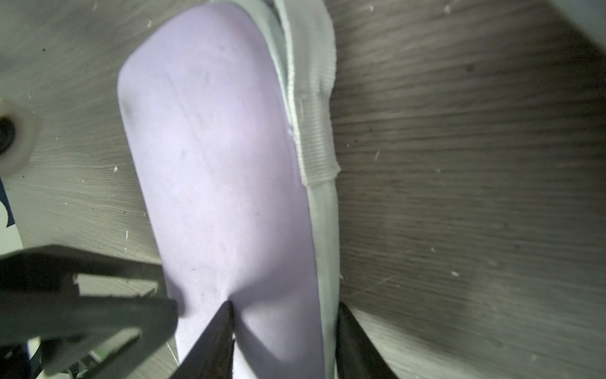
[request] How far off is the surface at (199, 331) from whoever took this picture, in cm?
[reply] 10.2 centimetres or so.
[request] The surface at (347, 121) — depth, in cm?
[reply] 7.4 centimetres or so.
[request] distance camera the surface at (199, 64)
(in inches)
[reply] It's roughly 2.6 inches from the lens.
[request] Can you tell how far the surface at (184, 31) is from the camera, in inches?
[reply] Estimated at 2.6 inches.
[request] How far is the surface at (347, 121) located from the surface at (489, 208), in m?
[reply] Estimated: 0.049 metres.
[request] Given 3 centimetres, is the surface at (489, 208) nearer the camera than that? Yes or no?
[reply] No
